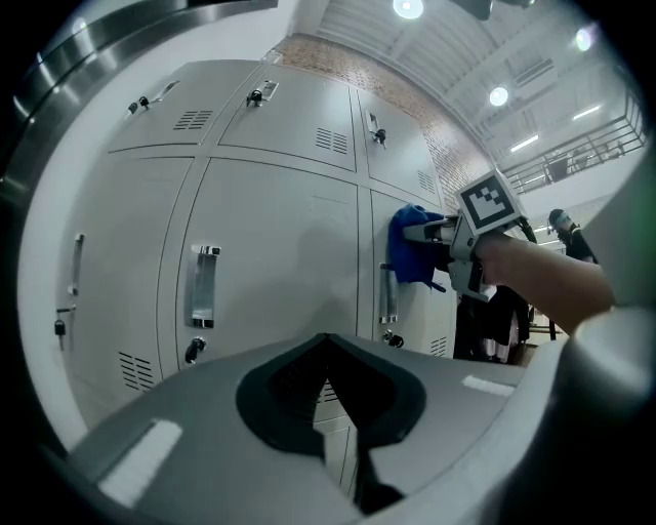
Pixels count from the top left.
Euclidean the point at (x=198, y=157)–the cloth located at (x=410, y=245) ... 39.5 centimeters
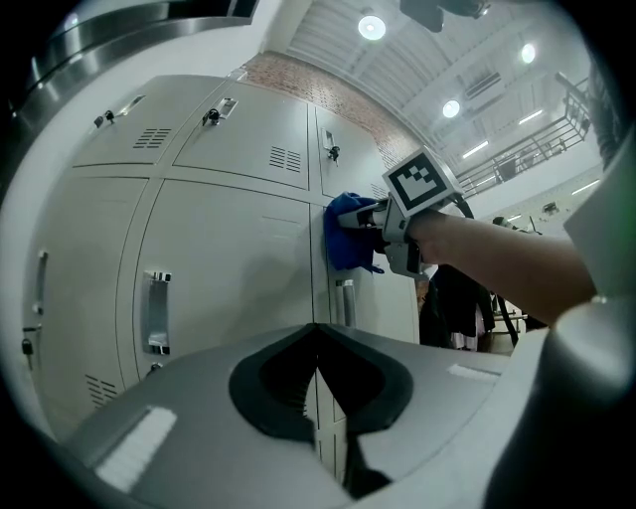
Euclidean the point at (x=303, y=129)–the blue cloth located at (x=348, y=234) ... 33.1 centimeters
